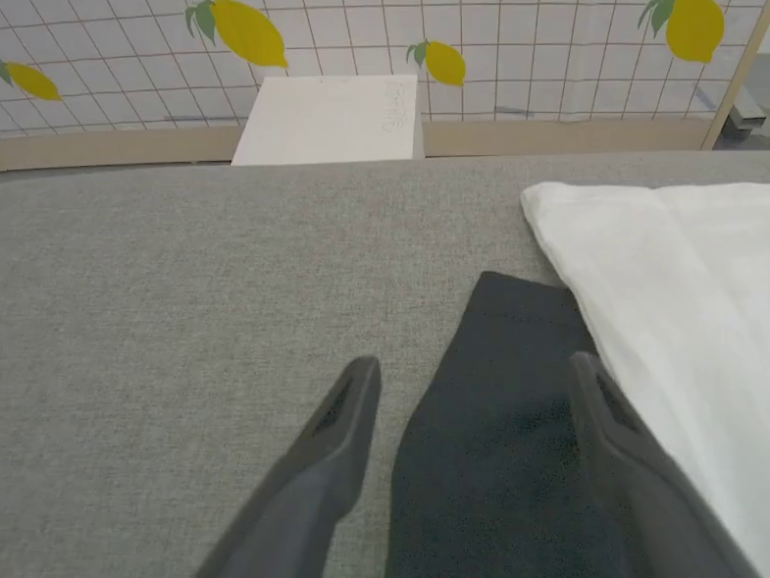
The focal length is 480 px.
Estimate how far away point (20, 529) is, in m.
0.151
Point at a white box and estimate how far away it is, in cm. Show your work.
Pixel: (328, 119)
Endpoints: (247, 121), (420, 118)
Apparent size = √((420 - 247)² + (121 - 118)²) = 173 px
Actual size ≈ 23.1 cm
Depth = focal length × actual size / apparent size = 480 × 23.1 / 173 = 64.1 cm
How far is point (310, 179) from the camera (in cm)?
25.6
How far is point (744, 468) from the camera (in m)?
0.152
